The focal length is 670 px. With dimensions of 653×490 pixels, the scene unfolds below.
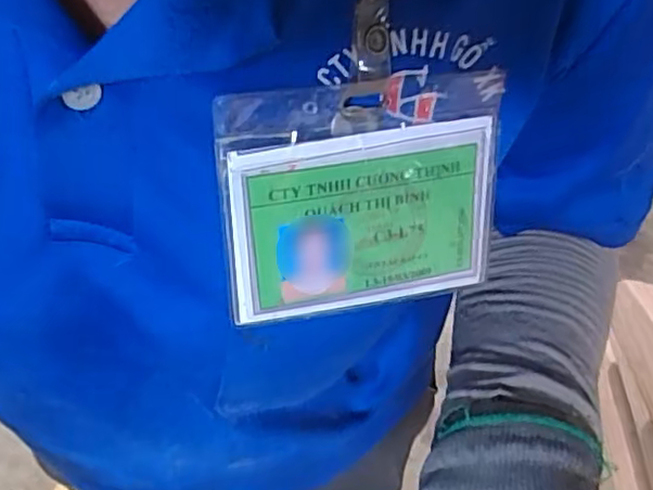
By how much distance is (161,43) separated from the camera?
190 millimetres

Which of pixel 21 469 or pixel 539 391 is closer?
pixel 539 391

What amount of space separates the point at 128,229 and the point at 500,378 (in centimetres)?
15.6

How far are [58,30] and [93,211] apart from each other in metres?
0.060

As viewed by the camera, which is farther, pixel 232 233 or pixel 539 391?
pixel 539 391

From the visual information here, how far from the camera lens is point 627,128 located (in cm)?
29.3

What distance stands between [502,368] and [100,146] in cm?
18.0

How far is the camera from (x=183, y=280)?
0.237 metres

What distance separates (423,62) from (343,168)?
4.4cm

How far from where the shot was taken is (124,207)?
0.225 meters

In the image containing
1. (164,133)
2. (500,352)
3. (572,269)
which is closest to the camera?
(164,133)

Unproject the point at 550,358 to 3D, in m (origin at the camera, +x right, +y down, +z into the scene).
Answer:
(0.094, 0.048, 0.284)

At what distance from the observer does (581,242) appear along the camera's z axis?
347mm

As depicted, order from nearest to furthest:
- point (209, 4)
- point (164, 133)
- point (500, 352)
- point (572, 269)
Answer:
1. point (209, 4)
2. point (164, 133)
3. point (500, 352)
4. point (572, 269)

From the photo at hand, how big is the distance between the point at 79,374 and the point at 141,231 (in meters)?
0.078

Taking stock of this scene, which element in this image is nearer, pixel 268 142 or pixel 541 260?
pixel 268 142

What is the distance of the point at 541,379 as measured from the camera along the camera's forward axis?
269 millimetres

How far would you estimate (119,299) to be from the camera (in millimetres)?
244

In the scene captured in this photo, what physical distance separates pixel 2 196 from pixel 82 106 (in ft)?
0.149

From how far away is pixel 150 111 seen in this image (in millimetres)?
210

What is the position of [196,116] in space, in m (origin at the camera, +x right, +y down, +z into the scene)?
(-0.040, -0.040, 0.210)

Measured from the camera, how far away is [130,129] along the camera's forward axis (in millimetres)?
213

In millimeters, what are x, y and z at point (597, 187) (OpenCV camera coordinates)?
(125, -27, 312)
